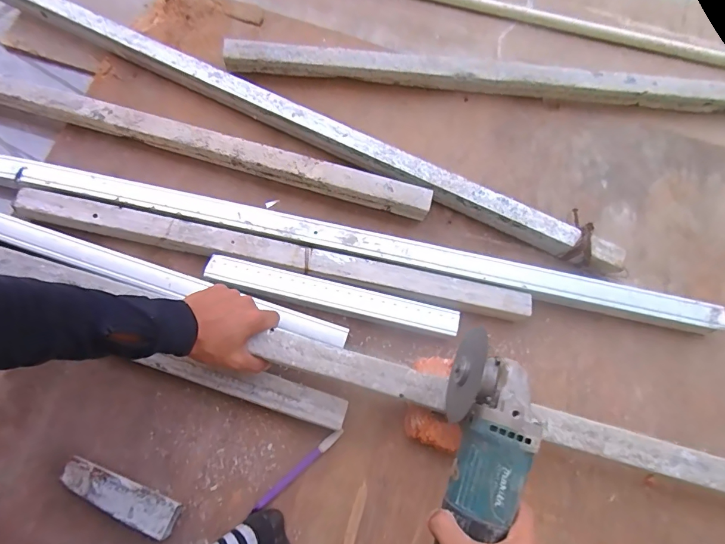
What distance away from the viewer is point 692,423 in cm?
58.6

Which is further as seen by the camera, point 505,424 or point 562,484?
point 562,484

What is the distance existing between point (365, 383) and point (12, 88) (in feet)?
2.206

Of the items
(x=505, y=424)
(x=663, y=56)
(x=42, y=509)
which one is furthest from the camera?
(x=663, y=56)

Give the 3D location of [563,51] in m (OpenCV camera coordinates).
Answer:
(0.372, -0.414, 0.807)

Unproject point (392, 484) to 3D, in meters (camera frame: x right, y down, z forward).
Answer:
(0.035, 0.268, 0.519)

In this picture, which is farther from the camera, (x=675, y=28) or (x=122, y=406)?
(x=675, y=28)

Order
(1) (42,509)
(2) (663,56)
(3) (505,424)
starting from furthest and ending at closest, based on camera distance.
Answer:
(2) (663,56) → (1) (42,509) → (3) (505,424)

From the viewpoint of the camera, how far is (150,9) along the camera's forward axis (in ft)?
2.248

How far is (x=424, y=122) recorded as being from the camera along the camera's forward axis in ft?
2.249

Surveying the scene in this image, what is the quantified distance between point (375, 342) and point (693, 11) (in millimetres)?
898

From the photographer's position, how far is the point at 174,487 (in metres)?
0.489

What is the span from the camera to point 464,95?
70.7cm

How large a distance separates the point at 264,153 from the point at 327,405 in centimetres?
35.9

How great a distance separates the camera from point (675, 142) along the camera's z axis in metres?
0.730

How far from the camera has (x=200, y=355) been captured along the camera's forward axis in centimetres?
41.5

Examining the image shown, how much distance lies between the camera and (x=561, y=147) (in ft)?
2.296

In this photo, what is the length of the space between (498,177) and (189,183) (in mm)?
497

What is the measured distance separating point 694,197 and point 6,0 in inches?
46.14

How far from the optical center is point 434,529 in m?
0.372

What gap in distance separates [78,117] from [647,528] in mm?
961

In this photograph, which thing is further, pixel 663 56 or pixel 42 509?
pixel 663 56

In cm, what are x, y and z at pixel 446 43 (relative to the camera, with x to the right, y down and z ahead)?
(14.8, -41.4, 75.6)
